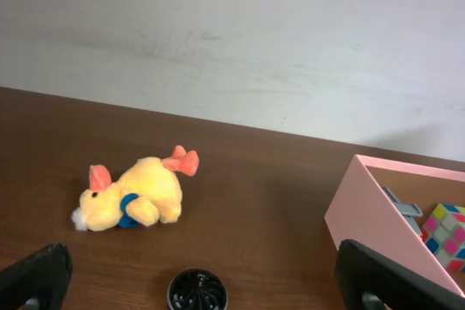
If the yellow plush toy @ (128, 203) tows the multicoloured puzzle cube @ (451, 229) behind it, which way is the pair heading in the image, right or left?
left
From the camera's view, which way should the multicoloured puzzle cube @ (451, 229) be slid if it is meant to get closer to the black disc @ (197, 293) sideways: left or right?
left
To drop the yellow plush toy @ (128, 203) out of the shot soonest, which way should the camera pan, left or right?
right
